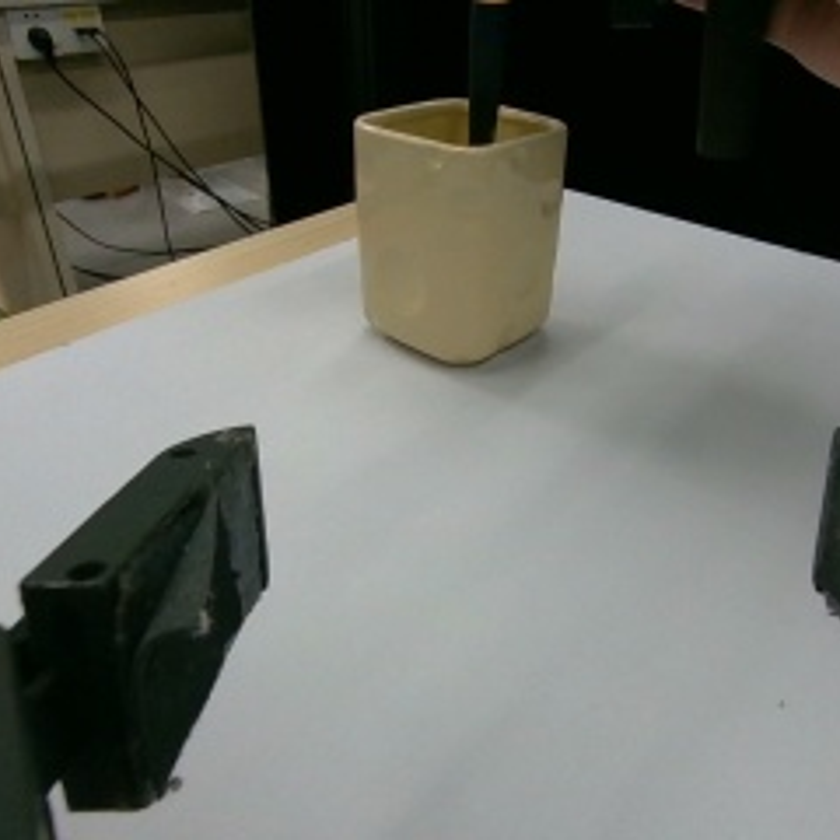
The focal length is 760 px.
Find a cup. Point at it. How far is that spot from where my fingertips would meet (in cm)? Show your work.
Where the fingertips would meet: at (548, 471), depth ≈ 11.4 cm
Cup: at (456, 229), depth ≈ 34.2 cm
Forward = object depth - fingertip depth = 34.2 - 11.4 = 22.8 cm
Right of the fingertips ≈ -2.2 cm
Down from the fingertips ≈ -9.4 cm
Straight-line distance = √(forward² + right² + down²) = √(22.8² + (-2.2)² + (-9.4)²) = 24.8 cm
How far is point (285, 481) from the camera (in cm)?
30.9
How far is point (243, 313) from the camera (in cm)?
42.7
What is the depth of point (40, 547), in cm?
27.2
